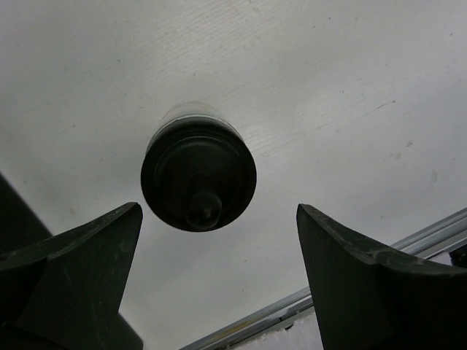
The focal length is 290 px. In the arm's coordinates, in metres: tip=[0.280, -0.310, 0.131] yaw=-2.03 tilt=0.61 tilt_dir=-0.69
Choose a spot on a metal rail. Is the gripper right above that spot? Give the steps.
Metal rail: pixel (293, 302)
Spot straight below the gripper: (217, 209)
Gap right in the picture ~ 0.101 m
Gap up in the picture ~ -0.175 m
Picture right, in the arm's axes = (cos(yaw), sin(yaw)) = (cos(-2.03), sin(-2.03)) = (-0.443, -0.896)
Picture up, in the arm's axes = (-sin(yaw), cos(yaw)) = (0.896, -0.443)
Move = gap right * picture right + gap up * picture up = 0.101 * (-0.443, -0.896) + (-0.175) * (0.896, -0.443) = (-0.202, -0.013) m
New position = tip + move = (0.280, -0.310) + (-0.202, -0.013) = (0.078, -0.323) m
Length of the move = sqrt((-0.202)**2 + (-0.013)**2) = 0.202 m
Lined up (within 0.02 m)? 0.202 >= 0.02, so no
